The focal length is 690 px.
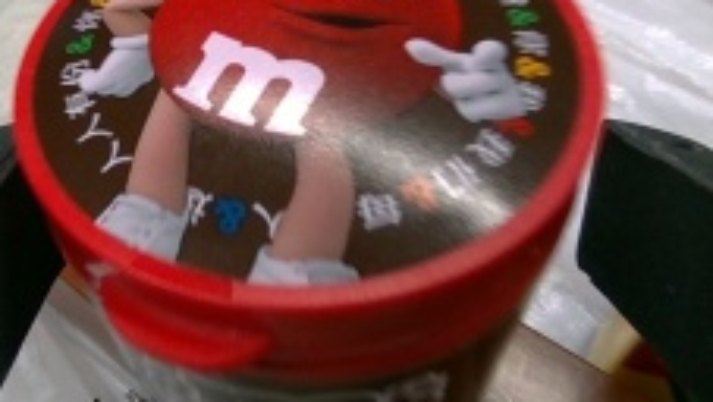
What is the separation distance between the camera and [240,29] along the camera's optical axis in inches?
2.45

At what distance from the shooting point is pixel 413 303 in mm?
51

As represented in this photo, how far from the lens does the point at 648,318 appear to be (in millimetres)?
89

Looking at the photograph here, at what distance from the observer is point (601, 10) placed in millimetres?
173

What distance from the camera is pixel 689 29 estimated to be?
6.54 inches

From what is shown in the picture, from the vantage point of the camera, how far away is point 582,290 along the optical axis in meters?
0.205

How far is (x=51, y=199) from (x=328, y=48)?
27mm

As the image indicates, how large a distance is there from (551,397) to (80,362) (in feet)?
0.378

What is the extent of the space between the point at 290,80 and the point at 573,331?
0.159m

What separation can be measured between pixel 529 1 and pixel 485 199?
2.6 centimetres

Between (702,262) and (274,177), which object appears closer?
(274,177)

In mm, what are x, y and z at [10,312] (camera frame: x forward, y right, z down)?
(76, -40, 13)

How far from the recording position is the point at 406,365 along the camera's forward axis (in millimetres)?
68

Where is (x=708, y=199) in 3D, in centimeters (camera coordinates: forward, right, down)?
(7.7, 3.6, 0.0)

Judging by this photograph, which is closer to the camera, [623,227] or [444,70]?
[444,70]

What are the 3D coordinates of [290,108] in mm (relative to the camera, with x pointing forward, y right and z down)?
(57, -6, -8)

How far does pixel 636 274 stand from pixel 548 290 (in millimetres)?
117

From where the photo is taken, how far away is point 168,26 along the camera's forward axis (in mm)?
63

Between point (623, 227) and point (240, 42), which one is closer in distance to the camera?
point (240, 42)

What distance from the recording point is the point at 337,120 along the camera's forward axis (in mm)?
57

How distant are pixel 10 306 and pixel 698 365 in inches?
3.03
